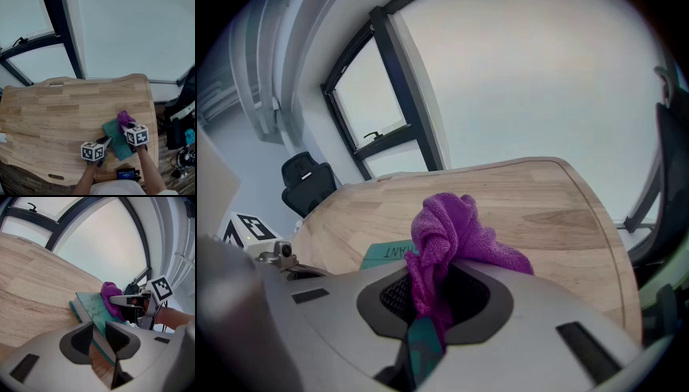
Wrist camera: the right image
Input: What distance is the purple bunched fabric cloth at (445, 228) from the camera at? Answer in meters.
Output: 0.091 m
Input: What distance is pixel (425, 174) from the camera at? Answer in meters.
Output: 0.421 m
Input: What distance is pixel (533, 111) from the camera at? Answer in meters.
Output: 0.429 m
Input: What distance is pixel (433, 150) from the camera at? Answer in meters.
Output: 0.713 m
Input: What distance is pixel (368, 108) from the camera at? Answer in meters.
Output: 0.734 m
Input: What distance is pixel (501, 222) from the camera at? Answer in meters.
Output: 0.170 m
